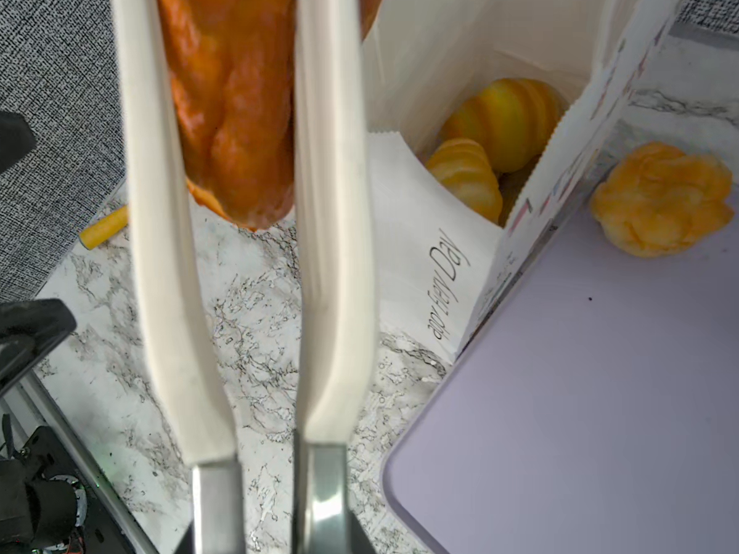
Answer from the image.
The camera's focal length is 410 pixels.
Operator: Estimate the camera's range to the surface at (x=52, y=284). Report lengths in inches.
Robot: 19.8 in.
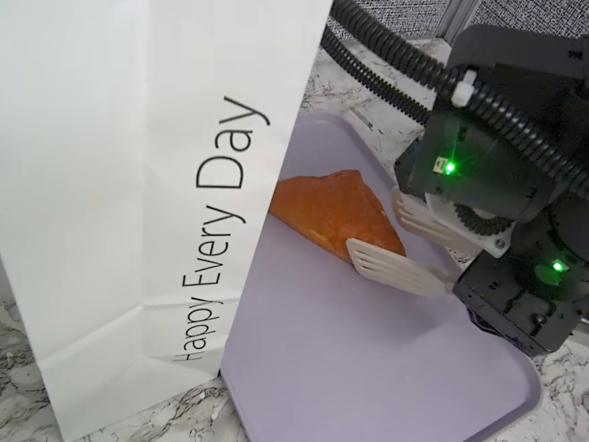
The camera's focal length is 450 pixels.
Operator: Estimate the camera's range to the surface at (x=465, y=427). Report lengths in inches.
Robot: 14.0 in.
